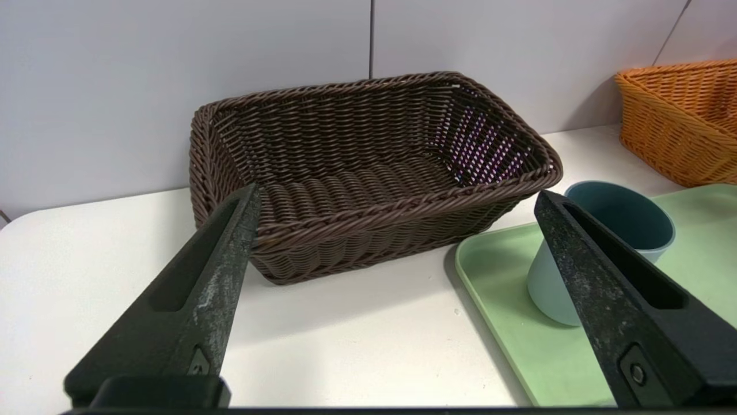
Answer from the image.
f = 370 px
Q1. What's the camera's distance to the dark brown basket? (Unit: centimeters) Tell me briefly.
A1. Estimated at 43.5 centimeters.

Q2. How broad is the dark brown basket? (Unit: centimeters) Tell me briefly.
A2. About 19.0 centimeters.

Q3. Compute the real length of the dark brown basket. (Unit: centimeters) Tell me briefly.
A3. Estimated 29.5 centimeters.

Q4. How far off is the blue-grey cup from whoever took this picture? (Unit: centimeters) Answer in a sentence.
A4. I'd say 28.9 centimeters.

